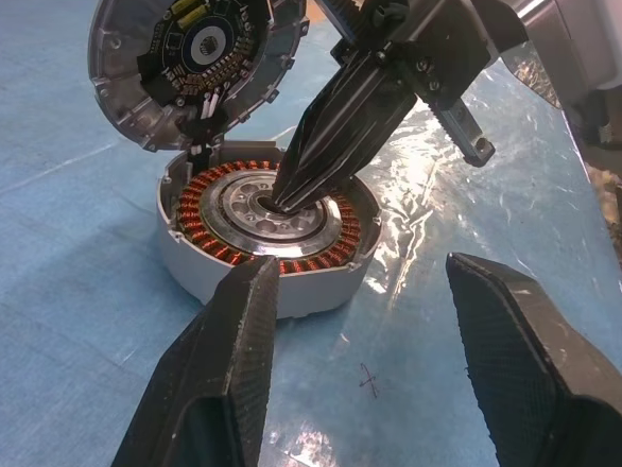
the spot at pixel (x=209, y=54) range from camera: 156 mm
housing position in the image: (x=316, y=288)
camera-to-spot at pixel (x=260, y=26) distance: 160 mm
